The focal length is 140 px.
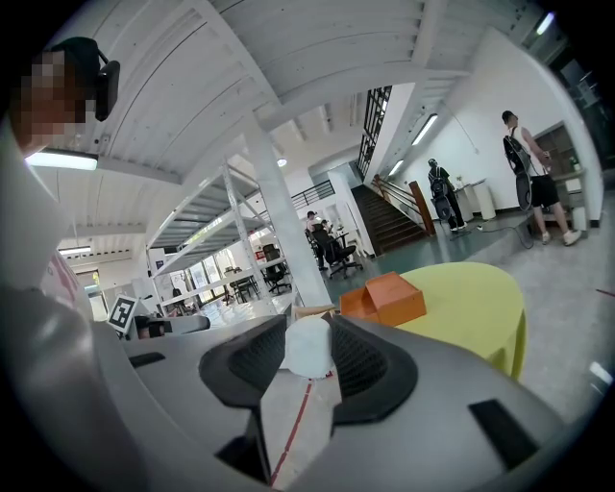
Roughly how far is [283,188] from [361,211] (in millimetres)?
2111

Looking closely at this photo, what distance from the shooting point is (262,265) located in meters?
1.112

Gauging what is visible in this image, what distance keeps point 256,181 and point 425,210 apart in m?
3.404

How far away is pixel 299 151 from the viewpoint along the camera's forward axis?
6.964 meters

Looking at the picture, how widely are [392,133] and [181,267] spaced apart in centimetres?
469.7

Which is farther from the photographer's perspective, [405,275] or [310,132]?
[310,132]

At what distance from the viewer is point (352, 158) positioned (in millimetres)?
6866

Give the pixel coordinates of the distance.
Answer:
(524, 164)

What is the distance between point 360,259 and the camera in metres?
3.372

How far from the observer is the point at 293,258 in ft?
4.616

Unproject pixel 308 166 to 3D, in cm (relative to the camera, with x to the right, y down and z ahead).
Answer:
(-5.5, -401.5, 697.6)

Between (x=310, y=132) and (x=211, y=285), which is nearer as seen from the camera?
(x=211, y=285)

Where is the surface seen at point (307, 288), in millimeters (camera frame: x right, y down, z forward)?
(-20, 441, 1395)

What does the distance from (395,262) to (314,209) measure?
534.4cm

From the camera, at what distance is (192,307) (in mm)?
4387

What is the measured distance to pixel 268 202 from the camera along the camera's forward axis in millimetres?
1426

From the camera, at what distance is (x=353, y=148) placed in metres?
6.639

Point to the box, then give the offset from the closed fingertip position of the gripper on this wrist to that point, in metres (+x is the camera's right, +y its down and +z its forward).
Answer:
[389, 299], offset (0.252, 0.117, 0.291)

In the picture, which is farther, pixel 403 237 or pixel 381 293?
pixel 403 237
